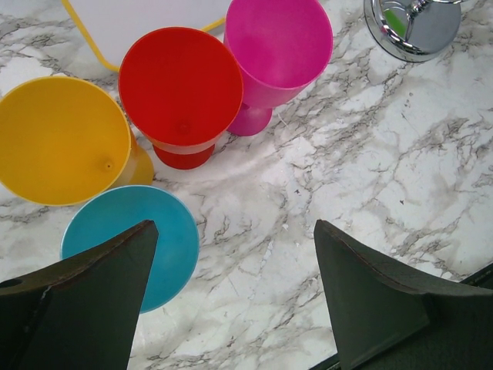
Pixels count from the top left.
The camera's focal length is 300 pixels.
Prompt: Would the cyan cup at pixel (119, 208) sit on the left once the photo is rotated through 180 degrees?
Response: No

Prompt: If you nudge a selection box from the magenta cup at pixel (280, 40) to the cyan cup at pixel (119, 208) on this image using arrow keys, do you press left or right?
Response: Left

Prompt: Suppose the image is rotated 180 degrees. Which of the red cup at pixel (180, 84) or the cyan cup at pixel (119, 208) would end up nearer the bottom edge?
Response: The red cup

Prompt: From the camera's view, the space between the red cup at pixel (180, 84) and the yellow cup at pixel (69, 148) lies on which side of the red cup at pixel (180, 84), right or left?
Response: Left

